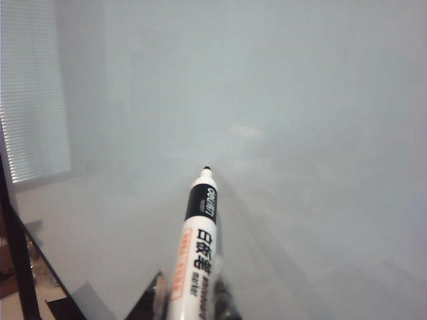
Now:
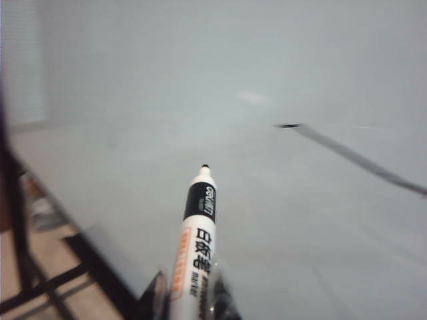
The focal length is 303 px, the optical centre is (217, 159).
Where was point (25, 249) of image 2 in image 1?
[33, 310]
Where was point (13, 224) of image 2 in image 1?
[19, 285]
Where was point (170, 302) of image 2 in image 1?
on the gripper
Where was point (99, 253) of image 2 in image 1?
out of view
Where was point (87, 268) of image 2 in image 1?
out of view
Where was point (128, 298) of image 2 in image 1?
out of view
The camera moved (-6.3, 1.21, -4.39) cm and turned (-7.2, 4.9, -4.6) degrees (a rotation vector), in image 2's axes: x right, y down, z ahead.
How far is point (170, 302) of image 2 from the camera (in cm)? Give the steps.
Match in image 1: it moves with the camera, so can't triangulate
Depth by eye: about 8.2 cm
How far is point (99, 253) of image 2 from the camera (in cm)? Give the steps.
Match in image 1: out of view, so can't triangulate
Depth by eye: about 55.7 cm
